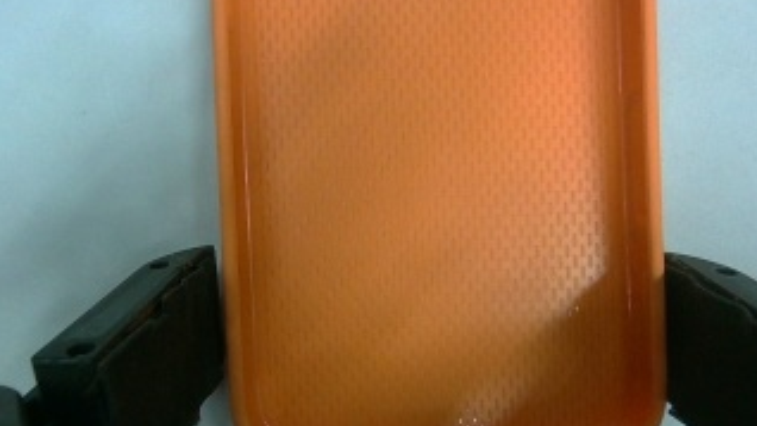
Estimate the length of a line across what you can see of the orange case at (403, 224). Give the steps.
Physical span ≈ 7.1 cm
Endpoints: (225, 230), (658, 216)
Apparent span = √((658 − 225)² + (230 − 216)²) = 433 px
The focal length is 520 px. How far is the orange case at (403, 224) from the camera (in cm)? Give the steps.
Depth = focal length × physical span / apparent span = 520 × 7.1 / 433 = 8.5 cm
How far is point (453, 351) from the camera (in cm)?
8.9
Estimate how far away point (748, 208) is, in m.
0.098
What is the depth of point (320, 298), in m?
0.089
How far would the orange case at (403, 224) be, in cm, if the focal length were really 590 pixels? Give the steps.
Depth = focal length × physical span / apparent span = 590 × 7.1 / 433 = 9.7 cm
